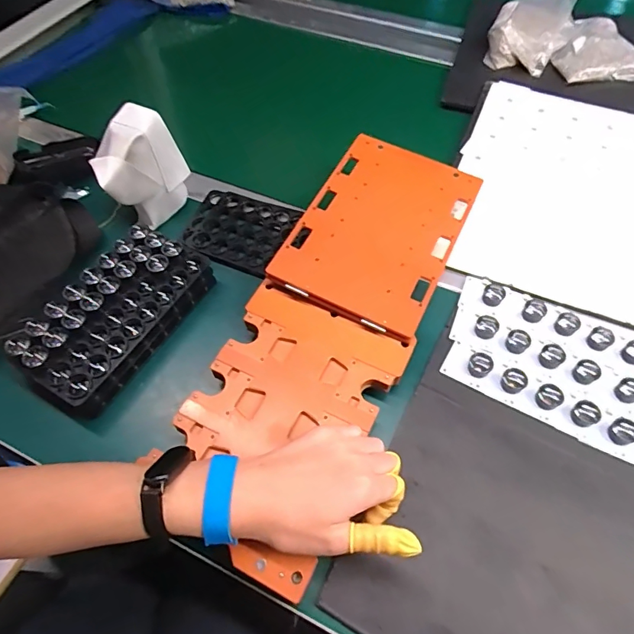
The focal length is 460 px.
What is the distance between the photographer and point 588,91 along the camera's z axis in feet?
2.276

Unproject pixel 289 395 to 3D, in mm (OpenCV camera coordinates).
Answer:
(-25, 72, 417)

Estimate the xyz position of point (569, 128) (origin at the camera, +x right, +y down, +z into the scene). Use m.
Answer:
(0.355, -0.265, 0.639)

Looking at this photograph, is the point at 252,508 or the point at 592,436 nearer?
the point at 252,508

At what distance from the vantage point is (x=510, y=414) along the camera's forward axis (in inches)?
17.06

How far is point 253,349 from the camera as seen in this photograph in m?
0.438

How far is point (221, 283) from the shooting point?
0.519 m

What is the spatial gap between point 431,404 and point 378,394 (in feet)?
0.169

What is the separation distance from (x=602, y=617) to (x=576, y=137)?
0.572 meters

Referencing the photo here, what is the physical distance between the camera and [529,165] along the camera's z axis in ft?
2.006

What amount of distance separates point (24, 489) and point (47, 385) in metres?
0.103

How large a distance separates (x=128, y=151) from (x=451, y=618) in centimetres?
52.9

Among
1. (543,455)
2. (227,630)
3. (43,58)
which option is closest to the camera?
(543,455)

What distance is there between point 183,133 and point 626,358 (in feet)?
3.363

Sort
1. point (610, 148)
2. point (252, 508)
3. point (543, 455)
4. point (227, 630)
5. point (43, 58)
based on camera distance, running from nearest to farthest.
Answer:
point (252, 508) → point (543, 455) → point (227, 630) → point (610, 148) → point (43, 58)

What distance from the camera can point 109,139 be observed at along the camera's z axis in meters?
0.485

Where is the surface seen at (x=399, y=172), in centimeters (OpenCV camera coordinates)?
(9.6, -16.8, 53.1)

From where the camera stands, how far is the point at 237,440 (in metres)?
0.395

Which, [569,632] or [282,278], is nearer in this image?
[569,632]

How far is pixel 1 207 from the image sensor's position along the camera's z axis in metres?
0.544

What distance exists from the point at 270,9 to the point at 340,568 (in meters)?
0.905

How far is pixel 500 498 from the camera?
39.9 centimetres

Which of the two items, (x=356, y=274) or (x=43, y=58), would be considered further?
(x=43, y=58)
